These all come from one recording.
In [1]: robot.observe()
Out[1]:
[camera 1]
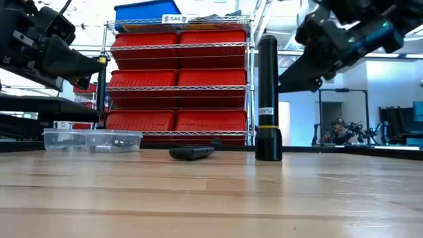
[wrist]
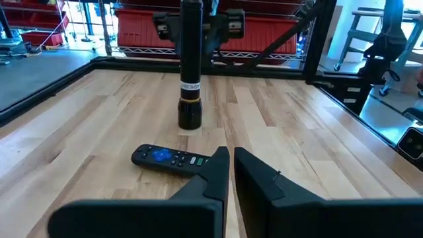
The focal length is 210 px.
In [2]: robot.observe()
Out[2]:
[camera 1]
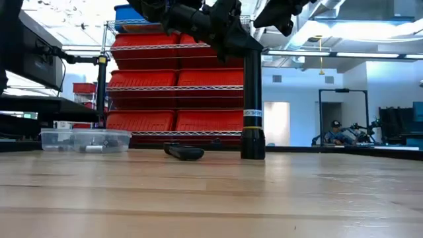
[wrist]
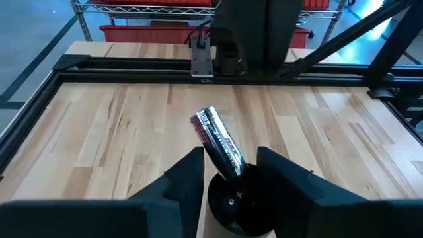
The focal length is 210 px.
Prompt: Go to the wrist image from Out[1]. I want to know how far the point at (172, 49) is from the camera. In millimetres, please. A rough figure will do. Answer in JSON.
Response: {"estimate_mm": 837}

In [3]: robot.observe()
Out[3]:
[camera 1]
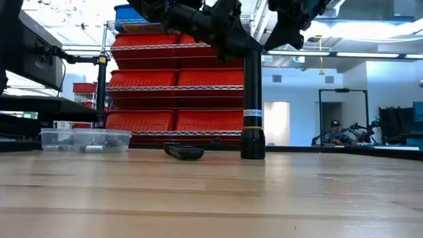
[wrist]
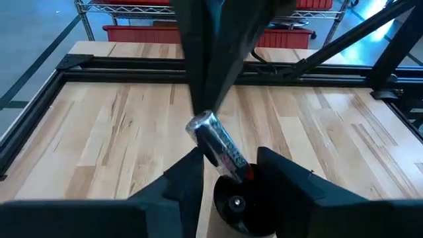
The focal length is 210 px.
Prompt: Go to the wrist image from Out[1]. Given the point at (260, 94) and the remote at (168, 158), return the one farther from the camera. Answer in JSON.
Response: {"estimate": "point at (260, 94)"}

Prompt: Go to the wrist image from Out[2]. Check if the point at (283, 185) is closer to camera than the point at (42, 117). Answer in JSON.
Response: {"estimate": true}

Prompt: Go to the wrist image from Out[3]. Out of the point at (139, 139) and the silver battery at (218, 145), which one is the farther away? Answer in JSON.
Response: {"estimate": "point at (139, 139)"}

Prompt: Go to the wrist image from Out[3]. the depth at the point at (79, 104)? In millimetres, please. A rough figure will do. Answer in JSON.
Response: {"estimate_mm": 412}

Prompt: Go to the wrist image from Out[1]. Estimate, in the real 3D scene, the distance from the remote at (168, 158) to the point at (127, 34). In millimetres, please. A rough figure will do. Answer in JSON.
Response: {"estimate_mm": 691}

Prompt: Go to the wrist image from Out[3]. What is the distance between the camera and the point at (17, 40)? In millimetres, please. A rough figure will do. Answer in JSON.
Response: {"estimate_mm": 1938}

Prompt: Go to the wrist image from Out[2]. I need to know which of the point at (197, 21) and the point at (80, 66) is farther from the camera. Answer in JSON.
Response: {"estimate": "point at (197, 21)"}

